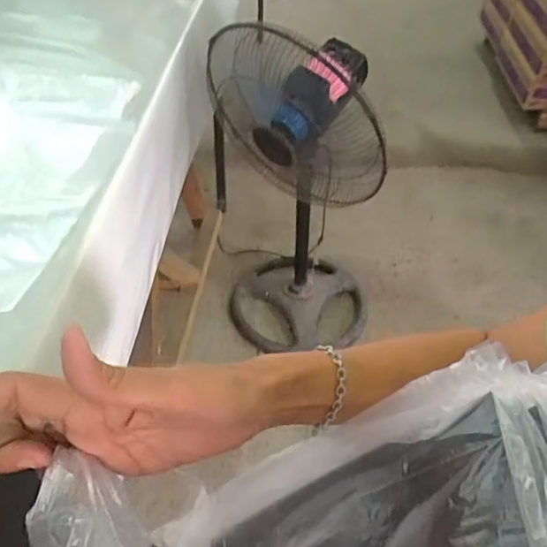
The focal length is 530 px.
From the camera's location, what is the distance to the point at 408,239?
1629 millimetres

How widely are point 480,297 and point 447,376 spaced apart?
129.3cm

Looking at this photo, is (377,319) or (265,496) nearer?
(265,496)

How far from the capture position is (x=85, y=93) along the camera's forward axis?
2.336 feet

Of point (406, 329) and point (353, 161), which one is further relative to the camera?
point (406, 329)

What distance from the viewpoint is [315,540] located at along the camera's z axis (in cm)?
31.6

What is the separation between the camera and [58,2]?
104.2 centimetres

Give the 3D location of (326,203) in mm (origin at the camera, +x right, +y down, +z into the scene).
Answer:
(110, -145, 1098)

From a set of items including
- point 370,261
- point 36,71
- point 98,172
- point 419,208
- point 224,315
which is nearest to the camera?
point 98,172

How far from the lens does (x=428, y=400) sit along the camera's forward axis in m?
0.28

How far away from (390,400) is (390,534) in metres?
0.07

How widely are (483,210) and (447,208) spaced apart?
0.11 meters

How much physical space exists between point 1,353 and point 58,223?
0.16 metres

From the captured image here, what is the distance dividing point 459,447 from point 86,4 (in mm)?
1077

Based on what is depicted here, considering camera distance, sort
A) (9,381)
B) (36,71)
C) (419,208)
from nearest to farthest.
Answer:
1. (9,381)
2. (36,71)
3. (419,208)

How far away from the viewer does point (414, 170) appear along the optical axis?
1836mm

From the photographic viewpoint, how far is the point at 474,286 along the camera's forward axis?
4.916 feet

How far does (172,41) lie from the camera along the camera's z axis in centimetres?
101.5

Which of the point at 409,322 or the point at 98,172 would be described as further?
the point at 409,322

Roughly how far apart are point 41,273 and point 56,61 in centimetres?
45.8

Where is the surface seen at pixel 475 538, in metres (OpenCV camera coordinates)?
(0.086, 0.113, 0.226)

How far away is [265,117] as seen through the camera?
3.155 feet

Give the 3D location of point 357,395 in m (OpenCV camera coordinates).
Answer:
(0.054, 0.079, 0.342)
